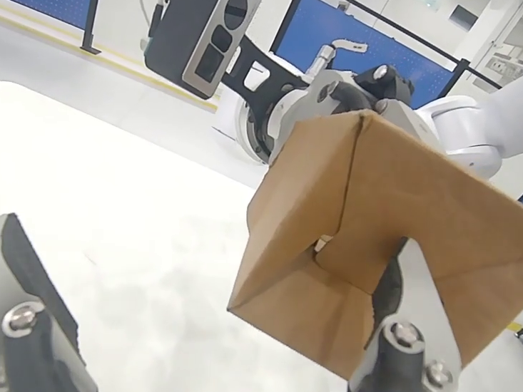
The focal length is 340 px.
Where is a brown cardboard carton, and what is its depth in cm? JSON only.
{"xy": [426, 197], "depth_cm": 10.3}
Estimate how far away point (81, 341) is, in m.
0.306
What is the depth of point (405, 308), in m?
0.090
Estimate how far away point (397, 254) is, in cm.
10.9
